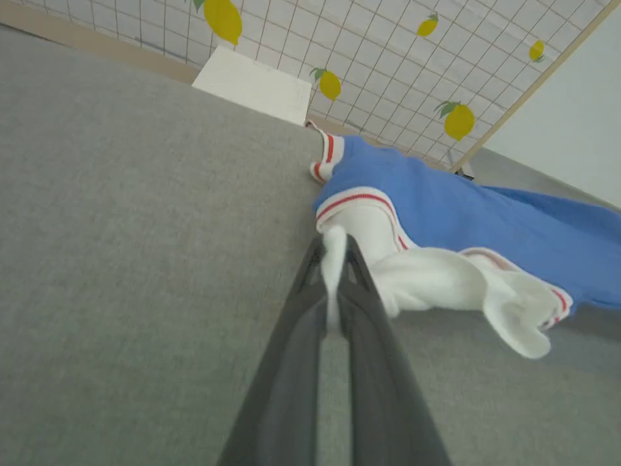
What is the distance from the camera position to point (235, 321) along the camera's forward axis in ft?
0.517

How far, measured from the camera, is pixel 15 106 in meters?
0.189

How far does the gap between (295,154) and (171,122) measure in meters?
0.092

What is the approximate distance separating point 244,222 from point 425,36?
641 mm

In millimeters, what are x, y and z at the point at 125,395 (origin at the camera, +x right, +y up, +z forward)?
(-74, -65, 128)

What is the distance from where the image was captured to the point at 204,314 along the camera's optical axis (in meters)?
0.155

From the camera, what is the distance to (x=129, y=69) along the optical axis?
0.246 metres

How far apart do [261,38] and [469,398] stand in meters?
0.723

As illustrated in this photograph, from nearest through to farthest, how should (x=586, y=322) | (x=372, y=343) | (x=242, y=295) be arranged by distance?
(x=372, y=343)
(x=242, y=295)
(x=586, y=322)

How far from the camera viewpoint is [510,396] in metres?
0.186

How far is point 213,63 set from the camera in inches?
25.28

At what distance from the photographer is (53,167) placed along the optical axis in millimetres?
172

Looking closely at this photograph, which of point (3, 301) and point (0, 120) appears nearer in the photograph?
point (3, 301)

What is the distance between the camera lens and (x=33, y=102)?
0.639 ft

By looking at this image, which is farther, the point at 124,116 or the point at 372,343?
the point at 124,116

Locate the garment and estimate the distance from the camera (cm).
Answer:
[491,219], 23.2 cm

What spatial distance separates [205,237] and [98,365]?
75 millimetres

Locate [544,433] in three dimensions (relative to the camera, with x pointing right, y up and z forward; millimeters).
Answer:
(139, -120, 180)
